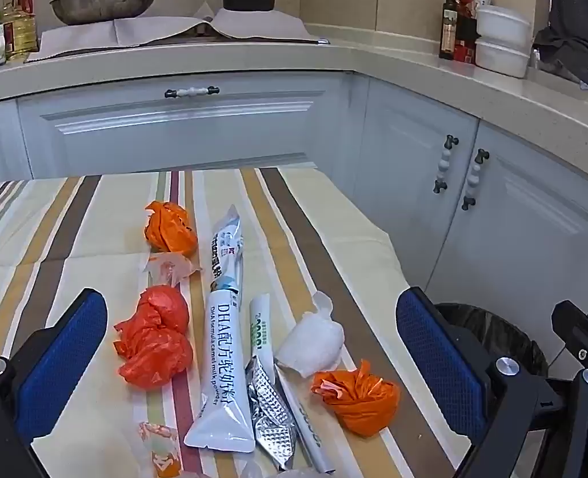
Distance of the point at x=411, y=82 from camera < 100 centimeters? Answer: yep
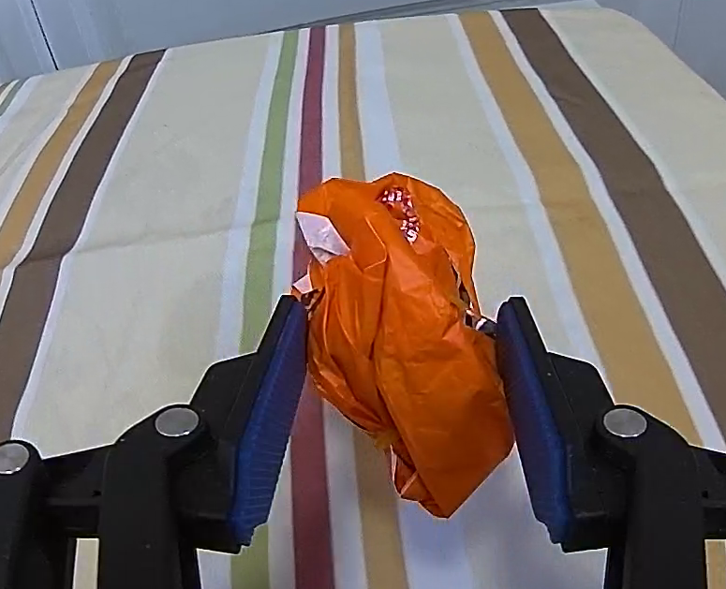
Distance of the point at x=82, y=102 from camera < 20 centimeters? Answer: nope
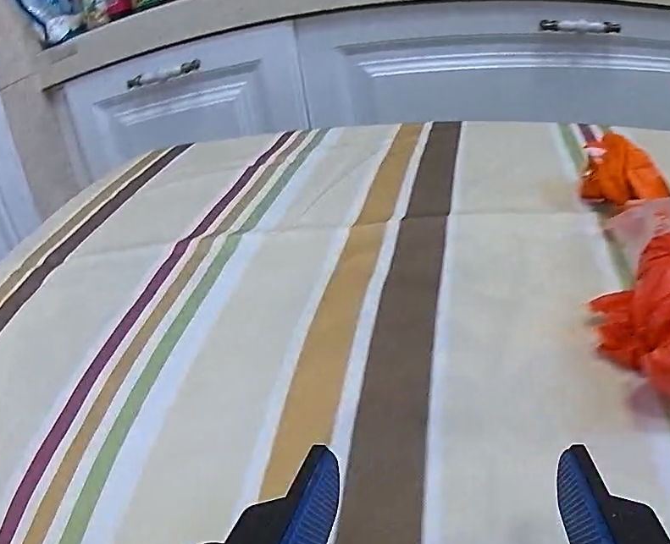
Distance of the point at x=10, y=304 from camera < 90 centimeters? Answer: yep
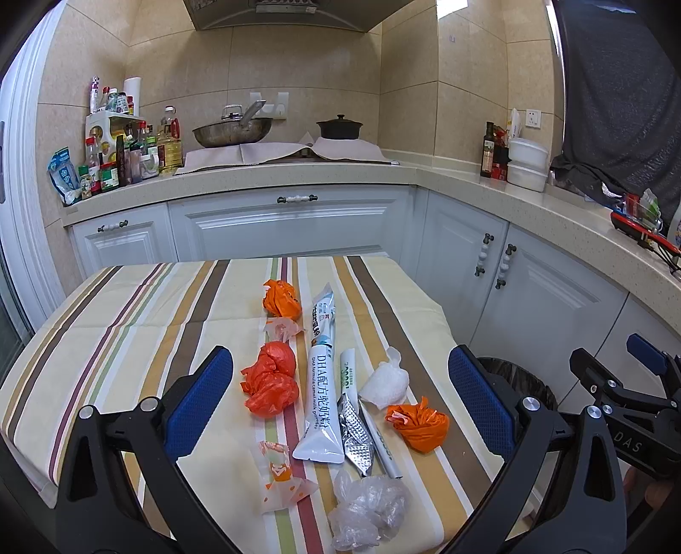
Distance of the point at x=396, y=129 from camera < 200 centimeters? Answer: yep
